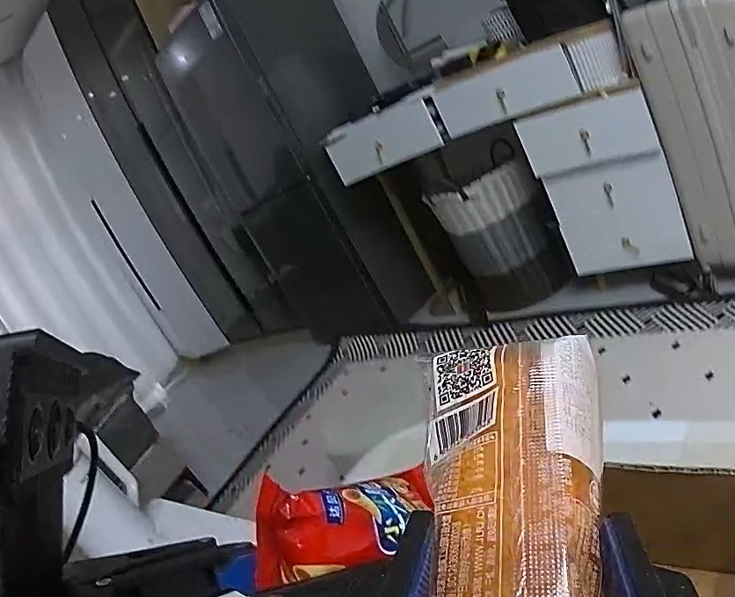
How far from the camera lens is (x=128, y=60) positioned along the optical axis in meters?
2.429

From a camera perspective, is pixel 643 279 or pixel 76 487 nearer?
pixel 76 487

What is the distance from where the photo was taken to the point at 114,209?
3.311 m

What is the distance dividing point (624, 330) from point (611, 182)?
46.9 cm

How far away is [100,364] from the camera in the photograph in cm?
192.0

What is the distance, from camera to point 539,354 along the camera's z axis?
140mm

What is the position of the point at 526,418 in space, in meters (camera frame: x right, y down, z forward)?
(0.039, 0.030, 0.128)

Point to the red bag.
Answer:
[328,521]

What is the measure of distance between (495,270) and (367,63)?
1.151 meters

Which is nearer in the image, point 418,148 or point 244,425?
point 418,148

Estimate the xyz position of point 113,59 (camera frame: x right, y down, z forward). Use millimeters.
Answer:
(-1439, -1305, 2491)

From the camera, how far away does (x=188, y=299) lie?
3.405 metres

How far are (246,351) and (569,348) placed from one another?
351.5cm

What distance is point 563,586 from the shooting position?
0.307 ft

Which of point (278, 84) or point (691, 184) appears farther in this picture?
point (278, 84)

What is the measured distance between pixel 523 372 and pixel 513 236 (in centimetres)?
183.9

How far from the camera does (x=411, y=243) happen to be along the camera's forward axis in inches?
87.40

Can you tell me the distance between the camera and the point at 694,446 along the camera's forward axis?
0.376m
